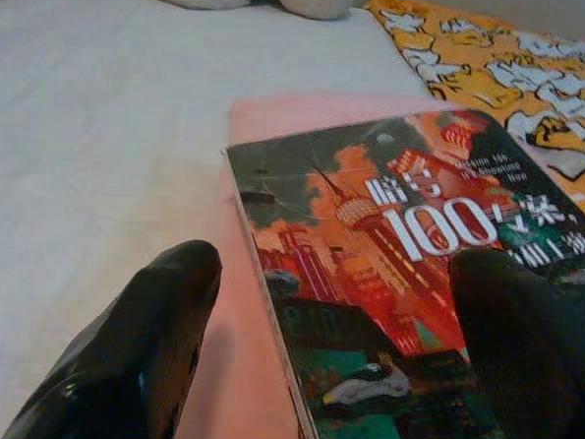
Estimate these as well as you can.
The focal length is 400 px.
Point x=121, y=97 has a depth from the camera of 518 mm.
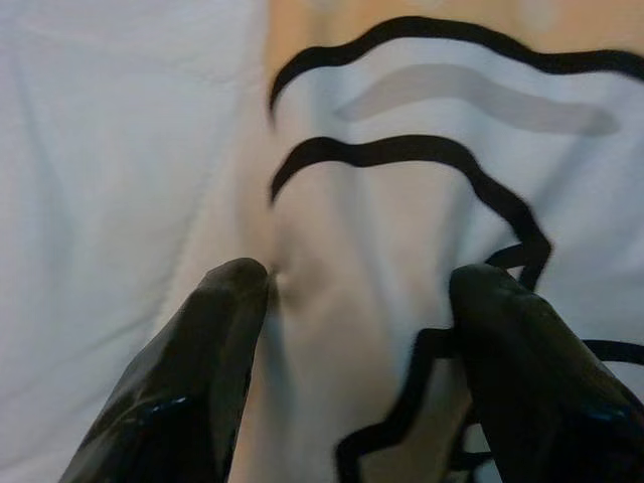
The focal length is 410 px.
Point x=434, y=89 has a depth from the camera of 92 mm.
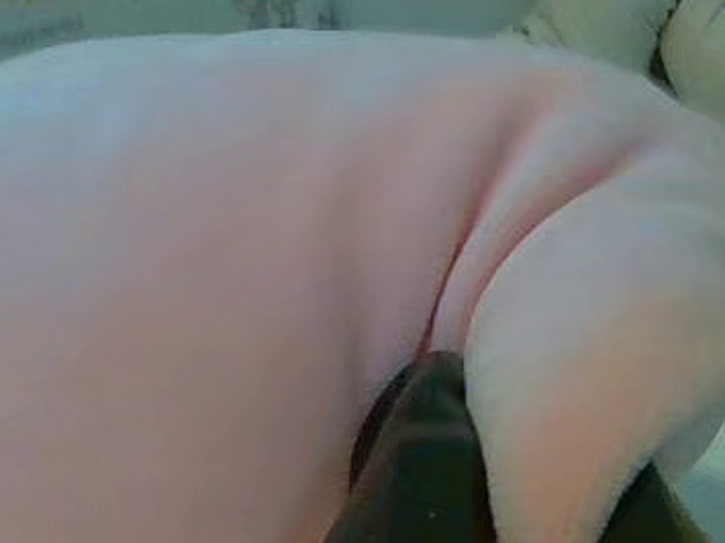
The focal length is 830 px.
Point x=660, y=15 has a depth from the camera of 941 mm.
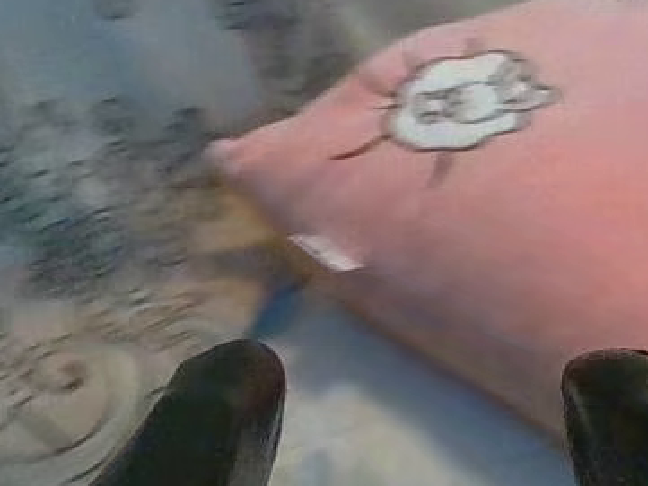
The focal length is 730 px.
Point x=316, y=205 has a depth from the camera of 338 mm.
